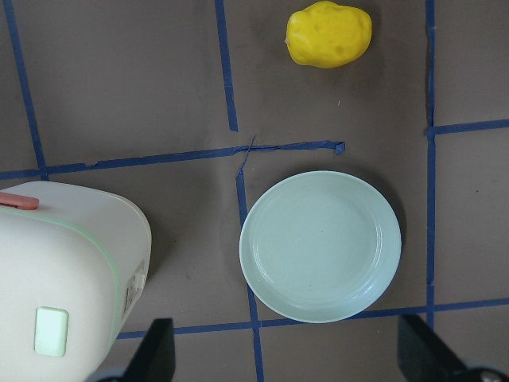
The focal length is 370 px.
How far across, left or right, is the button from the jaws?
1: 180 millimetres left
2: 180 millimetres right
1
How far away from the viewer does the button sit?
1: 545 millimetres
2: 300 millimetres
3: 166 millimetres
2
